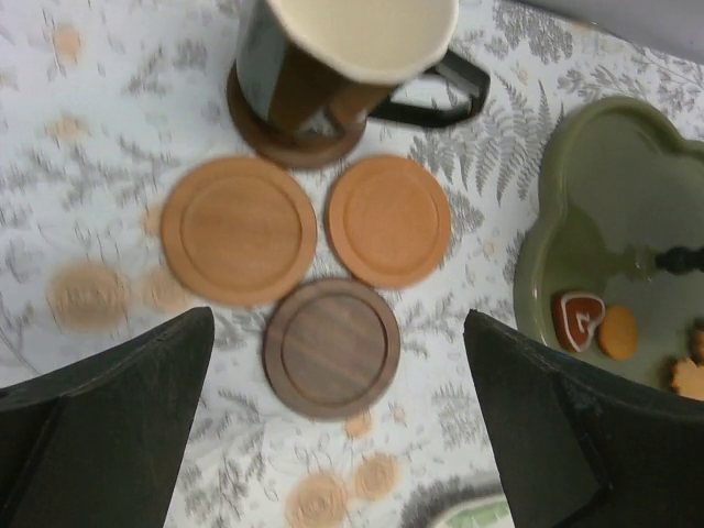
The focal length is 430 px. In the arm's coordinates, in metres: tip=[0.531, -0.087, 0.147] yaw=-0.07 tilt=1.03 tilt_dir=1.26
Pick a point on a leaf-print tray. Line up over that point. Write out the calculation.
Leaf-print tray: pixel (622, 178)
Where the gripper would land: (269, 316)
Offset right in the picture ≈ 0.294 m
Offset up in the picture ≈ 0.116 m
Picture right, in the arm's axes = (cos(yaw), sin(yaw)) = (cos(-0.07), sin(-0.07)) = (0.998, -0.070)
Picture up, in the arm's axes = (-sin(yaw), cos(yaw)) = (0.070, 0.998)
Move = offset right × picture right + offset up × picture up = 0.294 × (0.998, -0.070) + 0.116 × (0.070, 0.998) = (0.302, 0.095) m
Goal = tip + move = (0.531, -0.087) + (0.302, 0.095) = (0.833, 0.008) m
Length of the move = √(0.302² + 0.095²) = 0.317 m
Lined up before moving (within 0.02 m)? 0.317 ≥ 0.02, so no
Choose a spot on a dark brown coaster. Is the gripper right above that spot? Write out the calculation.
Dark brown coaster: pixel (331, 338)
Where the gripper would land: (269, 316)
Offset right in the picture ≈ 0.040 m
Offset up in the picture ≈ -0.013 m
Picture right, in the arm's axes = (cos(yaw), sin(yaw)) = (cos(-0.07), sin(-0.07)) = (0.998, -0.070)
Picture up, in the arm's axes = (-sin(yaw), cos(yaw)) = (0.070, 0.998)
Move = offset right × picture right + offset up × picture up = 0.040 × (0.998, -0.070) + (-0.013) × (0.070, 0.998) = (0.039, -0.016) m
Goal = tip + move = (0.531, -0.087) + (0.039, -0.016) = (0.570, -0.103) m
Length of the move = √(0.039² + (-0.016)²) = 0.042 m
Lined up (within 0.02 m)? 0.042 ≥ 0.02, so no
